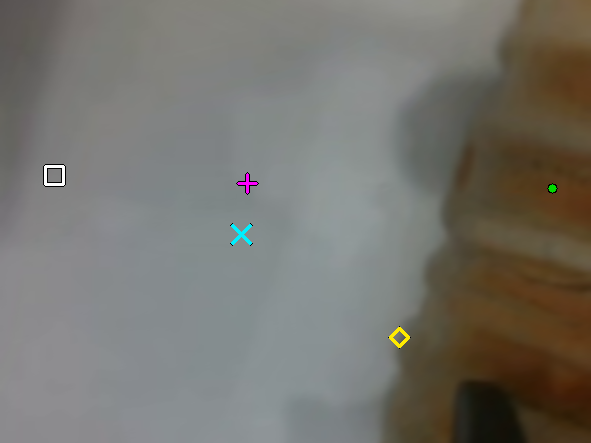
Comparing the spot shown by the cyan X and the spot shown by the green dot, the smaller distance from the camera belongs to the spot shown by the green dot.
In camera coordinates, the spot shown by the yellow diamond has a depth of 17.2 cm.
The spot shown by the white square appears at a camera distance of 18.4 cm.
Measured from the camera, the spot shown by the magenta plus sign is 17.8 cm away.
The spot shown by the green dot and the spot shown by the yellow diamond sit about 5.7 cm from each other.
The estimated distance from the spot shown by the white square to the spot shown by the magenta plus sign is 4.8 cm.
